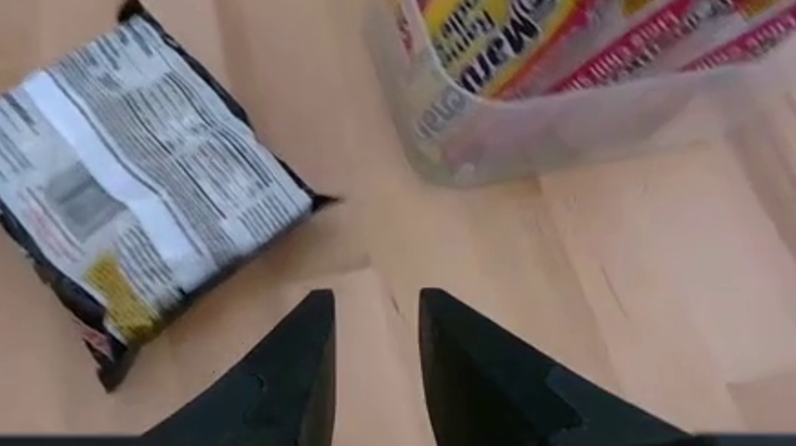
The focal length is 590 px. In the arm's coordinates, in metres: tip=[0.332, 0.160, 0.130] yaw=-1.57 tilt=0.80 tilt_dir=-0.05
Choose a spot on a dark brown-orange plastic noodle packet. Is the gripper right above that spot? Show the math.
Dark brown-orange plastic noodle packet: pixel (115, 161)
Spot straight below the gripper: (339, 407)
Gap right in the picture ≈ -0.091 m
Gap up in the picture ≈ 0.087 m
Picture right, in the arm's axes = (cos(yaw), sin(yaw)) = (cos(-1.57), sin(-1.57)) = (0.001, -1.000)
Picture up, in the arm's axes = (-sin(yaw), cos(yaw)) = (1.000, 0.001)
Move = gap right × picture right + gap up × picture up = -0.091 × (0.001, -1.000) + 0.087 × (1.000, 0.001) = (0.087, 0.091) m
Goal = tip + move = (0.332, 0.160) + (0.087, 0.091) = (0.419, 0.251) m
Distance to move = √(0.087² + 0.091²) = 0.126 m
Lined up (within 0.02 m)? 0.126 ≥ 0.02, so no
